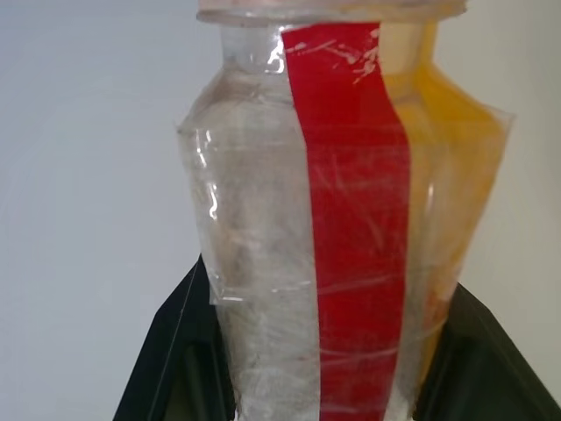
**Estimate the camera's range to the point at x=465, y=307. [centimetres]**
I'd estimate 6.9 centimetres.

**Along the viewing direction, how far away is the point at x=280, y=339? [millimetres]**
Estimated at 62 millimetres.

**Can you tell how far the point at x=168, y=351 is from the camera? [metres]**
Estimated at 0.062 metres.

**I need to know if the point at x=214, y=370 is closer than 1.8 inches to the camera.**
No

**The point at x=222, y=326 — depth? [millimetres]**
About 66 millimetres.

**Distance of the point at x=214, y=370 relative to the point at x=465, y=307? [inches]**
Around 2.0 inches.

